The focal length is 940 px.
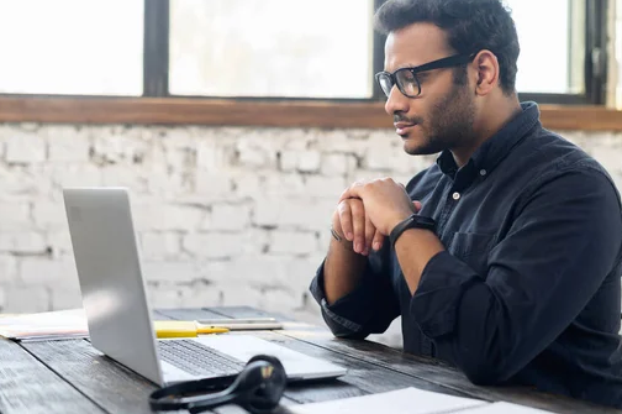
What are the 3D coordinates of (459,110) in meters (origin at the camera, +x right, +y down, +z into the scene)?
(0.28, -0.18, 1.75)

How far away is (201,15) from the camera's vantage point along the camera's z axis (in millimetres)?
3194

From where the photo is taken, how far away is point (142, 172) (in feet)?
10.0

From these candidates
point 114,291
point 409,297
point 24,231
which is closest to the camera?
point 114,291

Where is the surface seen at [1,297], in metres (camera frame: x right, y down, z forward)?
(-0.98, 0.29, 2.98)

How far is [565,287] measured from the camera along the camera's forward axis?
1.37 m

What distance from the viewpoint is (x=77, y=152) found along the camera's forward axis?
3.02 meters

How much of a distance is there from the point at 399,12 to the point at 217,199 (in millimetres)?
1437

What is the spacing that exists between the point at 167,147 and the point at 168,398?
6.70 feet

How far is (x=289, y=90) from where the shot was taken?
3.23 metres

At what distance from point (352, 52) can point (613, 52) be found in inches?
36.8

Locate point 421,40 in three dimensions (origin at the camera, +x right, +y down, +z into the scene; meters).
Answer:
(0.20, -0.31, 1.74)

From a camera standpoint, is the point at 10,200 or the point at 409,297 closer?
the point at 409,297

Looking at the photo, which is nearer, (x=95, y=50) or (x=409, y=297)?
(x=409, y=297)

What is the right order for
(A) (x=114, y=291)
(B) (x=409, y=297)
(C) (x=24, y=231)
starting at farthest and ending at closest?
(C) (x=24, y=231) > (B) (x=409, y=297) > (A) (x=114, y=291)

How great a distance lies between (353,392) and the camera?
3.96ft

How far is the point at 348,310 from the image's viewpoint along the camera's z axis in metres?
1.80

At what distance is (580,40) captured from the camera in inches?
133

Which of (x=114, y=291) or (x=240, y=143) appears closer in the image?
(x=114, y=291)

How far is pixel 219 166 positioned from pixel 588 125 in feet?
4.13

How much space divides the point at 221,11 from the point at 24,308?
1174 mm

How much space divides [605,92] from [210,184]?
4.72 feet

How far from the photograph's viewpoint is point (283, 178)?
10.2 feet
